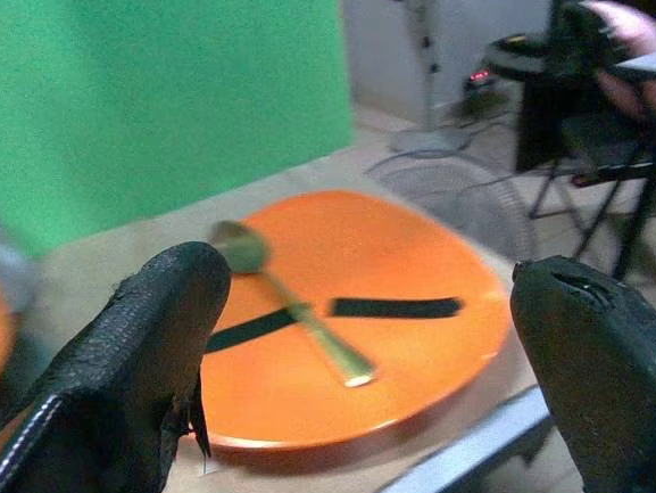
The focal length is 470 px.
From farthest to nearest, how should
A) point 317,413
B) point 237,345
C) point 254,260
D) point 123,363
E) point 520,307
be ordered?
point 254,260
point 237,345
point 317,413
point 520,307
point 123,363

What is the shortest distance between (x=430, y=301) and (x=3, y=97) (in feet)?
1.17

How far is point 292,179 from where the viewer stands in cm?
48.5

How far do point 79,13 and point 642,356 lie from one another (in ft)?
1.39

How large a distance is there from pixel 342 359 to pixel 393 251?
0.10m

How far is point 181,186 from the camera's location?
453 millimetres

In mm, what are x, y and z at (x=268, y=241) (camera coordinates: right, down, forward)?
(-47, -4, 368)

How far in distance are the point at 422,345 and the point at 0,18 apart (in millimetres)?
376

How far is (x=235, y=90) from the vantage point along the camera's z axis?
1.422 feet

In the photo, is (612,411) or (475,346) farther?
(475,346)

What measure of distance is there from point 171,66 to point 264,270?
0.671 feet

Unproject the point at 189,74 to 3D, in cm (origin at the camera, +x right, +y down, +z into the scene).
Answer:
(-12.4, -15.3, 40.9)

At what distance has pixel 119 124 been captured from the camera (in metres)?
0.40

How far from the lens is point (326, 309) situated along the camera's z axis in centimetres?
29.8

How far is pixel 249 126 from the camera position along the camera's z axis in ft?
1.50

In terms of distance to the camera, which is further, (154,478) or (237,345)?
(237,345)

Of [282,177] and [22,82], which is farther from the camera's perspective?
[282,177]

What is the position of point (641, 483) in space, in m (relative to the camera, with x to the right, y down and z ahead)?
(0.043, 0.032, 0.063)

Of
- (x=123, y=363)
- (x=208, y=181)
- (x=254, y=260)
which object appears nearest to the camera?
(x=123, y=363)

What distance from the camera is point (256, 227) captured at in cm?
38.3

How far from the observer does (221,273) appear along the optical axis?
0.309 ft

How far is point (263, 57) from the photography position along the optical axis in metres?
0.43
